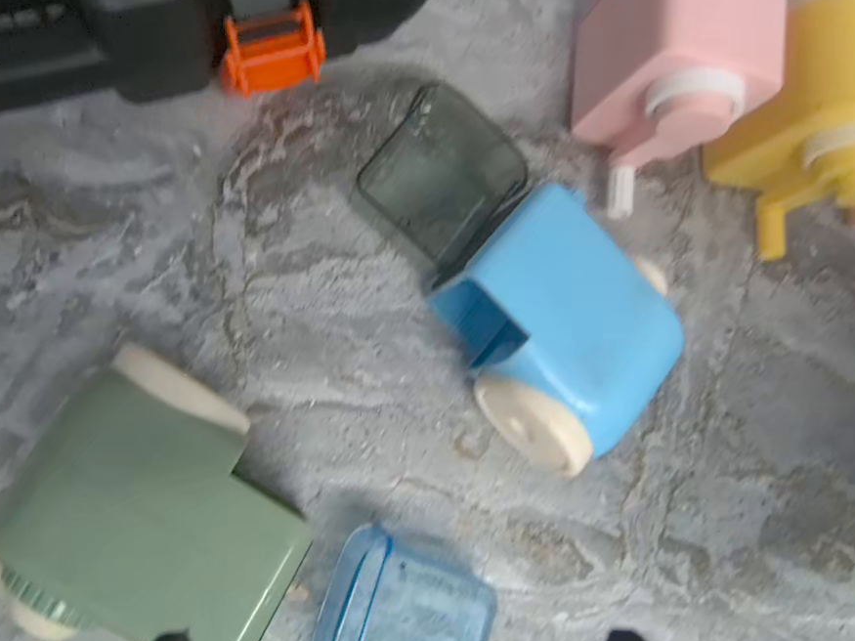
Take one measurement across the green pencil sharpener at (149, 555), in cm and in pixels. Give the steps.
Physical size ≈ 8.2 cm
Opposite edges: (21, 470), (264, 632)
Size in pixels = √((264 − 21)² + (632 − 470)²) = 292 px
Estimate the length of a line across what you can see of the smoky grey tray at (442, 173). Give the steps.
Physical size ≈ 6.5 cm
Opposite edges: (395, 230), (490, 121)
Size in pixels = √((490 − 395)² + (230 − 121)²) = 145 px
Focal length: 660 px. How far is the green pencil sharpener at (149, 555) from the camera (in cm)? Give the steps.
Depth = focal length × physical size / size in pixels = 660 × 8.2 / 292 = 18.5 cm
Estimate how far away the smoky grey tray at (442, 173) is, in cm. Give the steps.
Depth = focal length × physical size / size in pixels = 660 × 6.5 / 145 = 29.6 cm
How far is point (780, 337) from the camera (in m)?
0.310
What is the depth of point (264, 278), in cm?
26.1
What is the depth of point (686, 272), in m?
0.305
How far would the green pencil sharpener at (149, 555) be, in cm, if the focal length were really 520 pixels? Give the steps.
Depth = focal length × physical size / size in pixels = 520 × 8.2 / 292 = 14.6 cm
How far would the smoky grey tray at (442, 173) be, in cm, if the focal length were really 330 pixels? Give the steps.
Depth = focal length × physical size / size in pixels = 330 × 6.5 / 145 = 14.8 cm
